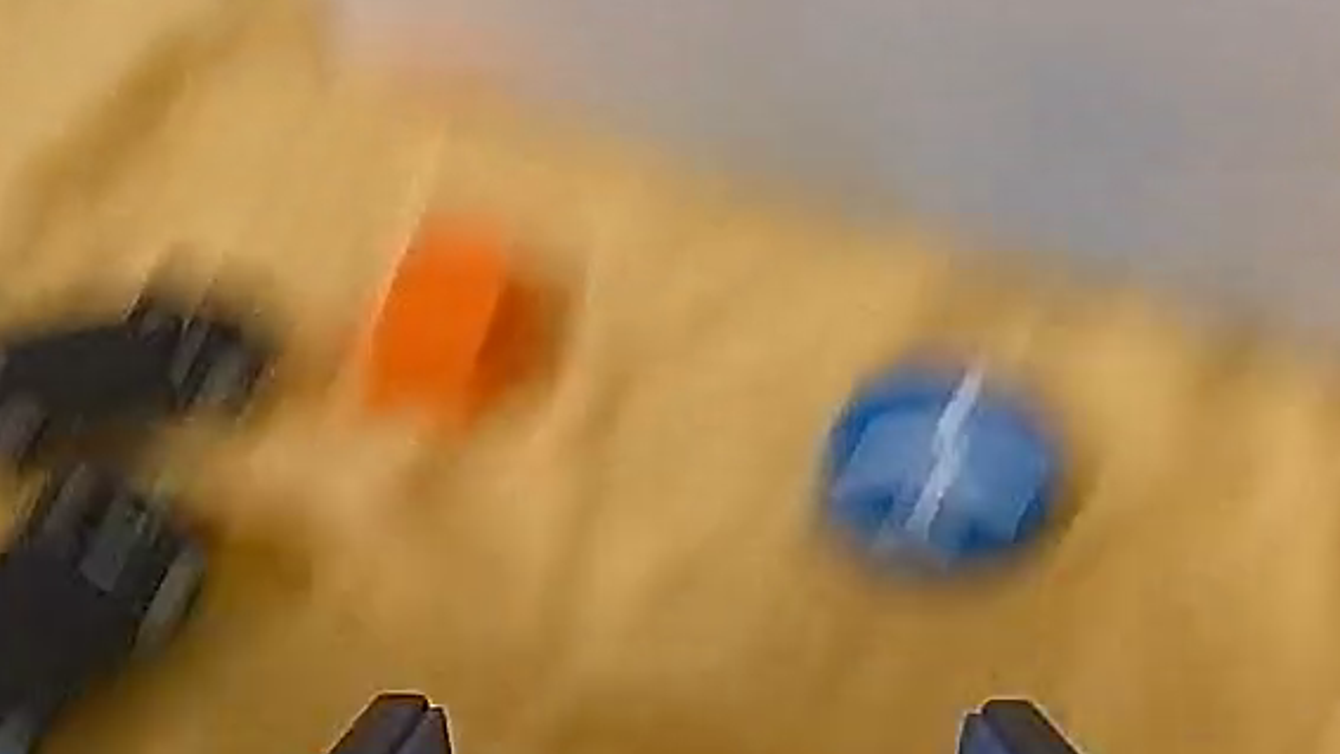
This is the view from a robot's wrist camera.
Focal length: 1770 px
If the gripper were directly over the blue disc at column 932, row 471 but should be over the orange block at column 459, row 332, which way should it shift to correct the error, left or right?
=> left
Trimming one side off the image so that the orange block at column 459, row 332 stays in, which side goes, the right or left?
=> right
